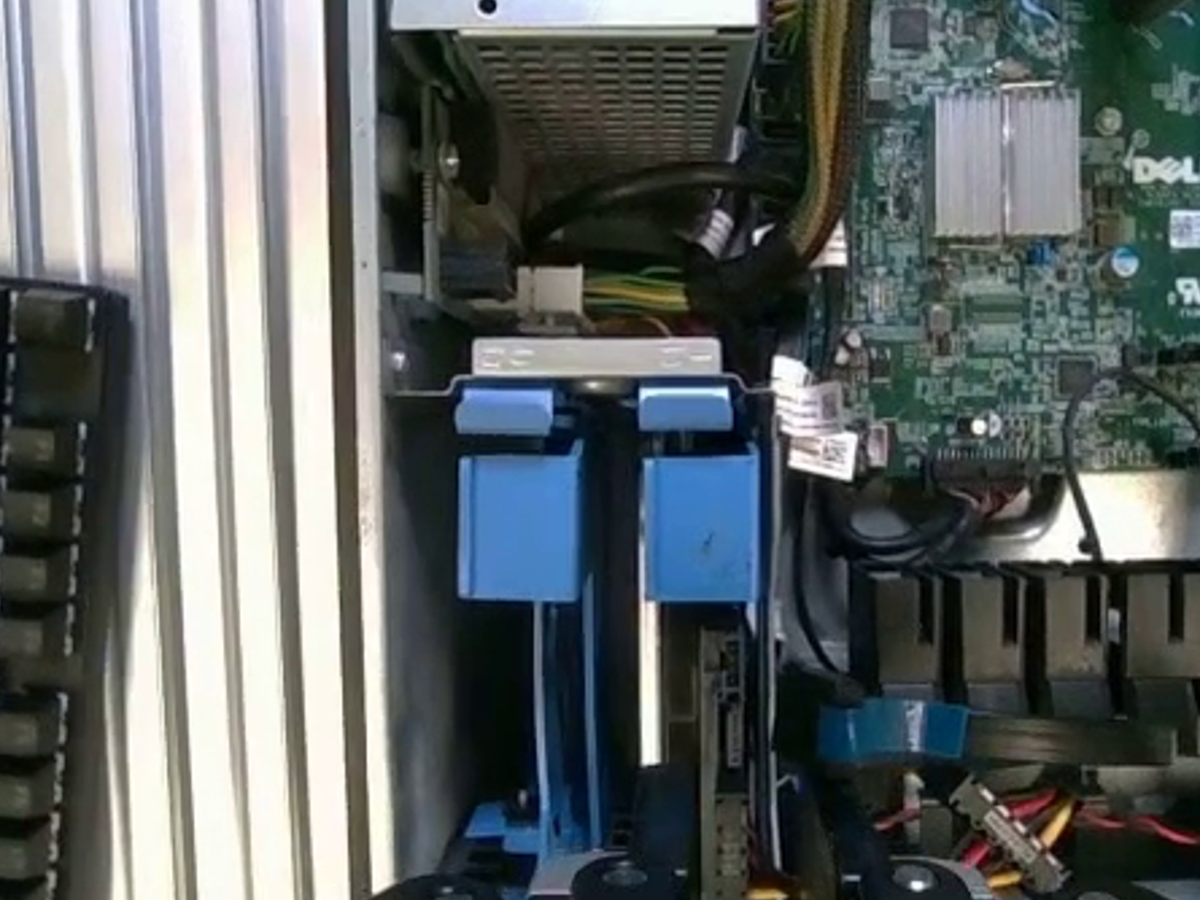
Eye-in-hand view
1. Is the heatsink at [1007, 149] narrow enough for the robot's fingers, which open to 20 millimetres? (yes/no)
no
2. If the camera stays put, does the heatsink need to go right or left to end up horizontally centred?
left
